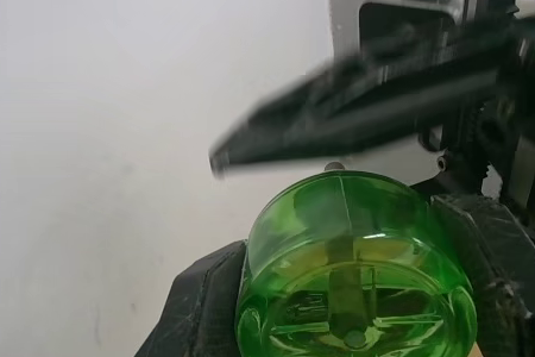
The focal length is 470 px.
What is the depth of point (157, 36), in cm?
29.3
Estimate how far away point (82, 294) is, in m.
0.25
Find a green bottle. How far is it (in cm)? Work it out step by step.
Position in the image: (357, 321)
Edges: (240, 292), (470, 292)
Size in pixels = 470 - 240 = 230 px
True size ≈ 4.0 cm
Distance from the camera = focal length * true size / size in pixels = 470 * 4.0 / 230 = 8.2 cm
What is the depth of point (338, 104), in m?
0.09
